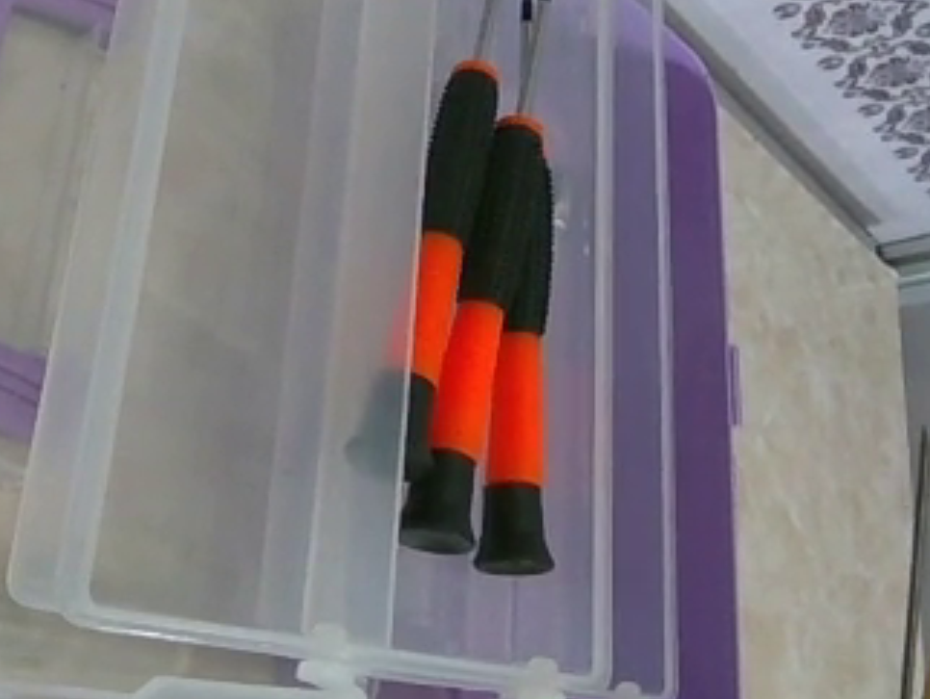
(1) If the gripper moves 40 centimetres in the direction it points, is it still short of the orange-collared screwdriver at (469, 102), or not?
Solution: no
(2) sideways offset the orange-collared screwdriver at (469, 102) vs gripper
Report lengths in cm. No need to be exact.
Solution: 2 centimetres to the right
